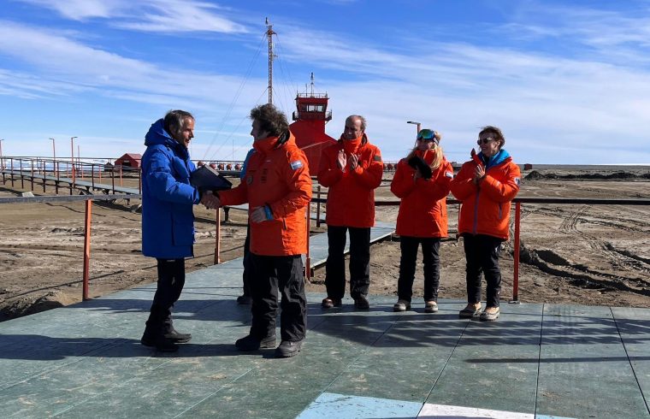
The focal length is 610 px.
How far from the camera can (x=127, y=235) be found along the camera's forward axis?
14672 millimetres

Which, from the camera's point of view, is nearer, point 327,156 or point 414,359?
point 414,359

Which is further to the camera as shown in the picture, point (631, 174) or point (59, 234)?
point (631, 174)

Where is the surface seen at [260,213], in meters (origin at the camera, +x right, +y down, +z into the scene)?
(-0.41, 0.02, 3.92)

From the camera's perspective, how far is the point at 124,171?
136ft

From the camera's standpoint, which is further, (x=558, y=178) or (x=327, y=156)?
(x=558, y=178)

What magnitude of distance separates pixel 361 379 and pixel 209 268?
4438 mm

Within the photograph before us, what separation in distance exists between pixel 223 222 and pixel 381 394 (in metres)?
14.6

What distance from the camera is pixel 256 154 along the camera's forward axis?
13.7ft

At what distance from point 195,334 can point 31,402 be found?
1.51m

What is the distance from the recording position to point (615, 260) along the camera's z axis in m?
11.7

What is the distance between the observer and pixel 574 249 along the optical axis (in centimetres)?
1320

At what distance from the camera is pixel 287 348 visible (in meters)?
3.99

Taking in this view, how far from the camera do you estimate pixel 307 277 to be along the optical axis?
7355mm

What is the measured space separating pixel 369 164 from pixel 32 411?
3.22 metres

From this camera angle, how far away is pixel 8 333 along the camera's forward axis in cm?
449

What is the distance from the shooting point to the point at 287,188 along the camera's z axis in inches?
159

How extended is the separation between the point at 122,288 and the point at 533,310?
5459 millimetres

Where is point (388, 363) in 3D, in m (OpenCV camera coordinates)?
(0.40, 0.97, 3.85)

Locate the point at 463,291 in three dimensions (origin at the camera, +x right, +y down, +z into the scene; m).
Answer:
(1.86, 1.10, 8.26)

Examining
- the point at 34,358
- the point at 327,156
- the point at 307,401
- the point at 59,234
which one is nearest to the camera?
the point at 307,401

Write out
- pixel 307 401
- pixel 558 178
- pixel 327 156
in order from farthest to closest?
pixel 558 178 → pixel 327 156 → pixel 307 401

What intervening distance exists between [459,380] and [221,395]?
1.36m
